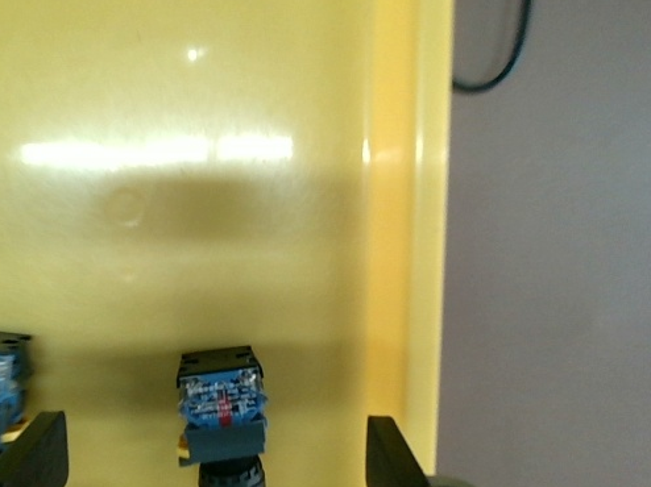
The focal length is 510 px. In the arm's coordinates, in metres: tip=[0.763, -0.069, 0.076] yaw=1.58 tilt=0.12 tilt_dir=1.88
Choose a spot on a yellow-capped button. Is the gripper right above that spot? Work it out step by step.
Yellow-capped button: at (222, 419)
Going straight down, the gripper lands at: (214, 380)
Offset right in the image ≈ 0.003 m
Offset up in the image ≈ -0.015 m
Image right, in the arm's axes = (cos(yaw), sin(yaw)) = (cos(1.58), sin(1.58)) = (-0.009, 1.000)
Image up, in the arm's axes = (-sin(yaw), cos(yaw)) = (-1.000, -0.009)
Move = offset right · image right + offset up · image up = 0.003 · (-0.009, 1.000) + (-0.015) · (-1.000, -0.009) = (0.015, 0.003) m
New position = tip + move = (0.763, -0.069) + (0.015, 0.003) = (0.778, -0.066) m
Length of the move = √(0.015² + 0.003²) = 0.015 m
Lined up (within 0.02 m)? 0.015 < 0.02, so yes
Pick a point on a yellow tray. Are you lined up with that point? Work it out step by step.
Yellow tray: at (224, 84)
Going straight down, the gripper lands at: (214, 380)
Offset right in the image ≈ 0.008 m
Offset up in the image ≈ 0.123 m
Image right, in the arm's axes = (cos(yaw), sin(yaw)) = (cos(1.58), sin(1.58)) = (-0.009, 1.000)
Image up, in the arm's axes = (-sin(yaw), cos(yaw)) = (-1.000, -0.009)
Move = offset right · image right + offset up · image up = 0.008 · (-0.009, 1.000) + 0.123 · (-1.000, -0.009) = (-0.123, 0.007) m
New position = tip + move = (0.763, -0.069) + (-0.123, 0.007) = (0.640, -0.062) m
Length of the move = √((-0.123)² + 0.007²) = 0.123 m
Lined up (within 0.02 m)? 0.123 ≥ 0.02, so no
